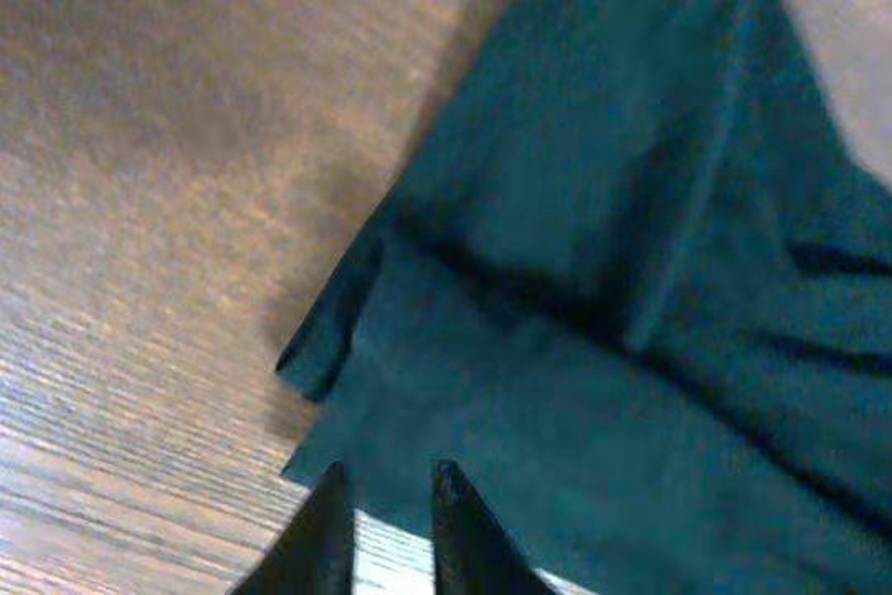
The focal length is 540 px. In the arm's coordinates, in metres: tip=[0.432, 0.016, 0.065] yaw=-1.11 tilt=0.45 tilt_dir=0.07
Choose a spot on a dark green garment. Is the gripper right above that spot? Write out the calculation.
Dark green garment: pixel (615, 323)
Spot straight below the gripper: (358, 409)
Offset right in the picture ~ 0.080 m
Offset up in the picture ~ 0.023 m
Picture right, in the arm's axes = (cos(yaw), sin(yaw)) = (cos(-1.11), sin(-1.11)) = (0.445, -0.896)
Picture up, in the arm's axes = (-sin(yaw), cos(yaw)) = (0.896, 0.445)
Move = offset right * picture right + offset up * picture up = 0.080 * (0.445, -0.896) + 0.023 * (0.896, 0.445) = (0.056, -0.061) m
New position = tip + move = (0.432, 0.016) + (0.056, -0.061) = (0.488, -0.045) m
Distance to move = sqrt(0.056**2 + (-0.061)**2) = 0.083 m
Lined up (within 0.02 m)? 0.083 >= 0.02, so no
